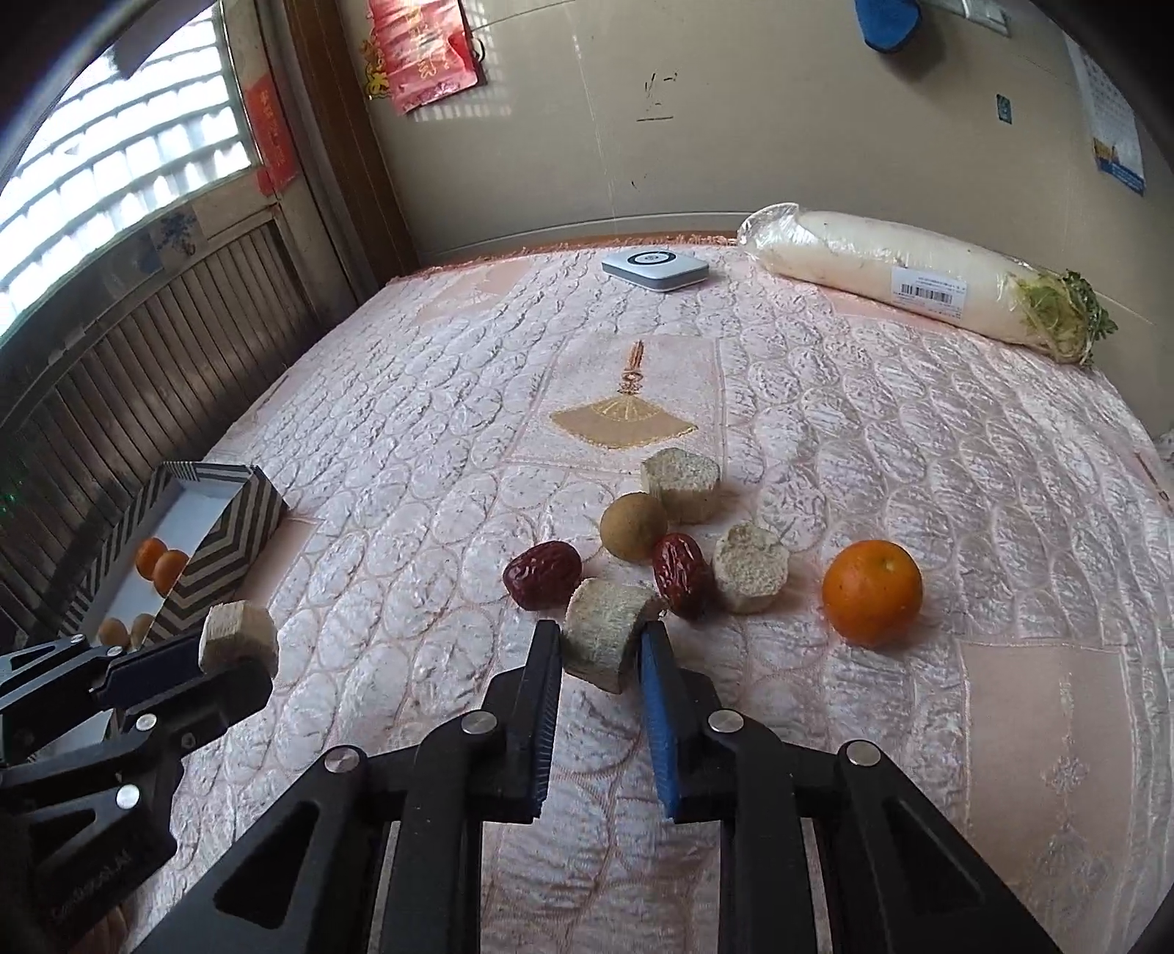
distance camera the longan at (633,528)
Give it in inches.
6.0in
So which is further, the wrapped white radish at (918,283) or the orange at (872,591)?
The wrapped white radish
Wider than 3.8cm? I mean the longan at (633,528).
Nope
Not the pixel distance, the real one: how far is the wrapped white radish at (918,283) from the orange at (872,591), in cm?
26.8cm
